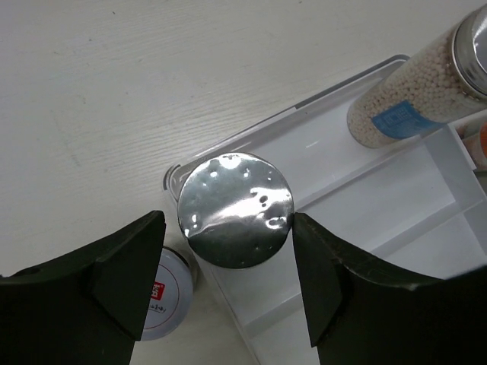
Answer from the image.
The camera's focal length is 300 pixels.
How far is the white ridged plastic tray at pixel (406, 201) displaced sideways from the gripper fingers? Round it. Tell me briefly. -> I'd say 18 cm right.
I want to know the distance between the gripper fingertips and the silver-lidded jar at pixel (438, 87). Round it. Tell me briefly. -> I estimate 17 cm.
